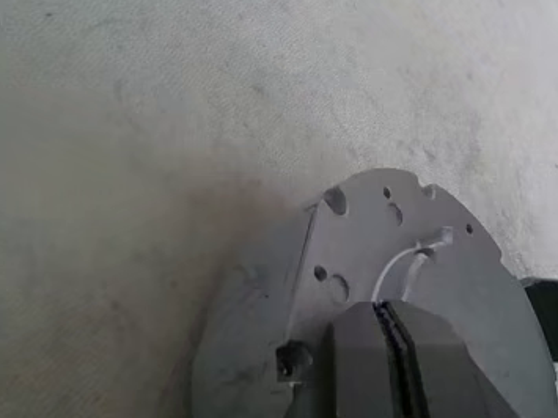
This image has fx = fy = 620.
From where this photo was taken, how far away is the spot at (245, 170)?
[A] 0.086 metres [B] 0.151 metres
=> [B]
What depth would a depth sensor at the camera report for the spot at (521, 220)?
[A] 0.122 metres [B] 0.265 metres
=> [B]
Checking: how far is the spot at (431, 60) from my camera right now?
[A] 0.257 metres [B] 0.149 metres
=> [A]
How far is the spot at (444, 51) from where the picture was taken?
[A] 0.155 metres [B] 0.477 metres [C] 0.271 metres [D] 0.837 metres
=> [C]
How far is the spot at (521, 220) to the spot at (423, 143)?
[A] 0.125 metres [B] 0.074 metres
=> [B]
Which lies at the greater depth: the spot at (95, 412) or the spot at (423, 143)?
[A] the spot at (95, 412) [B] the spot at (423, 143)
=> [B]
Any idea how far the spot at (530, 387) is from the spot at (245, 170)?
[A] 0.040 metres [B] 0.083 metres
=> [B]
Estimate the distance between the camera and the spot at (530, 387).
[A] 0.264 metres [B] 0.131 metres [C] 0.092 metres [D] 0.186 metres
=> [B]
